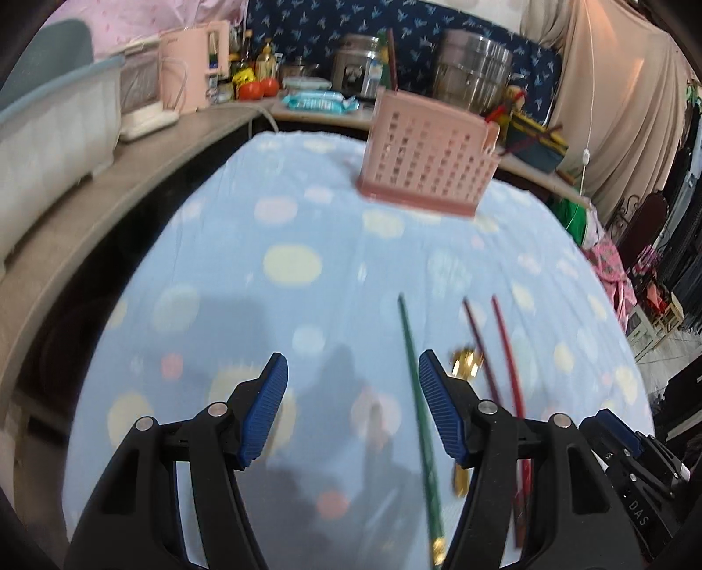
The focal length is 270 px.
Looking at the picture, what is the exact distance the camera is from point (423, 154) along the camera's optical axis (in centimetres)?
29.8

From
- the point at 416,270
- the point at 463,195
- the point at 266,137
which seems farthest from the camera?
the point at 266,137

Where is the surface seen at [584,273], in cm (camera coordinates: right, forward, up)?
(41.1, 34.5, 1.9)

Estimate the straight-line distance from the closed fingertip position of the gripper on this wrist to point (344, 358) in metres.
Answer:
0.063

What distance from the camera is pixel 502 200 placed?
0.452m

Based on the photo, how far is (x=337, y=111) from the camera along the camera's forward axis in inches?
24.09

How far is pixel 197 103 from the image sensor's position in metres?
0.474

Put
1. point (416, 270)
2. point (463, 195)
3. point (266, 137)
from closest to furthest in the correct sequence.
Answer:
1. point (416, 270)
2. point (463, 195)
3. point (266, 137)

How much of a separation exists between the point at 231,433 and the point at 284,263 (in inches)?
7.36

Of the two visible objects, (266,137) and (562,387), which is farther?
(266,137)

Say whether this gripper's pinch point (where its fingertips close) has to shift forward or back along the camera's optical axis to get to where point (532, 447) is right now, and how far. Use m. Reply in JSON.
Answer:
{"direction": "back", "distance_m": 0.072}

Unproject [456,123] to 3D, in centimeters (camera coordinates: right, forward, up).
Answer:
(12.6, 26.4, 19.2)

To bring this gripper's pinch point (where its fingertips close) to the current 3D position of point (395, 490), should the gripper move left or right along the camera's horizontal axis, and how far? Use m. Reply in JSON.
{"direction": "right", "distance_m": 0.028}

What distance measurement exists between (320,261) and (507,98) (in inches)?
40.79

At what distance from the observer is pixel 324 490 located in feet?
0.414

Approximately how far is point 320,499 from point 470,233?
0.337 m

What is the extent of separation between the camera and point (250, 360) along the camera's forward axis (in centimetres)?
17.5

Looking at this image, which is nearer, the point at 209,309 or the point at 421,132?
the point at 209,309

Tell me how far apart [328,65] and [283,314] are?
120.2cm

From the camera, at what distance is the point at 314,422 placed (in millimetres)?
155

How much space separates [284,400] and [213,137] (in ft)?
1.398

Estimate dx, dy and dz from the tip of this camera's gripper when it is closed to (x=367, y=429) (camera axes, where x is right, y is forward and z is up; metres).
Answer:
(0.011, 0.027, -0.060)

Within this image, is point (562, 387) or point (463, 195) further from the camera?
point (463, 195)

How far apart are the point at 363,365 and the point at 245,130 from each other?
1.832 ft

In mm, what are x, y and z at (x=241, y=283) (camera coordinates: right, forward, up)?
(-94, 217, 1)

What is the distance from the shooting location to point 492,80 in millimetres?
595

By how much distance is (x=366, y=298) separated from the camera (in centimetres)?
23.0
